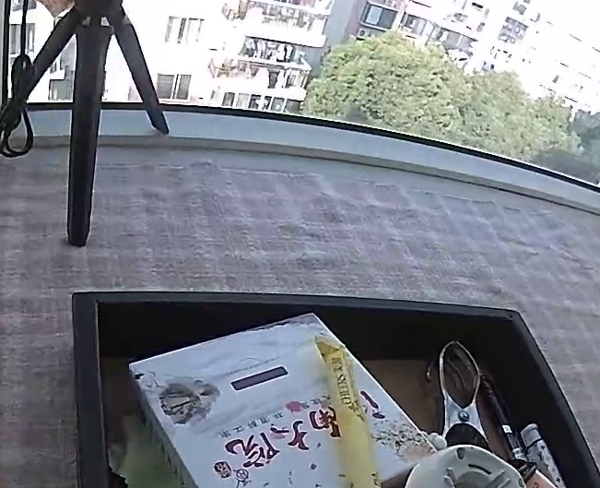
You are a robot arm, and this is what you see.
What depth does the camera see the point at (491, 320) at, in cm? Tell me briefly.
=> 40.1 centimeters.
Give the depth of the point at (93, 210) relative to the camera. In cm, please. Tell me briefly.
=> Roughly 41.9 centimeters.
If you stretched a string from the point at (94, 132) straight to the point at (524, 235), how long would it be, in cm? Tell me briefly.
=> Close to 47.2 centimeters.
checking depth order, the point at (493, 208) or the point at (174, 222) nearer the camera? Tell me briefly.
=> The point at (174, 222), by the look of it.
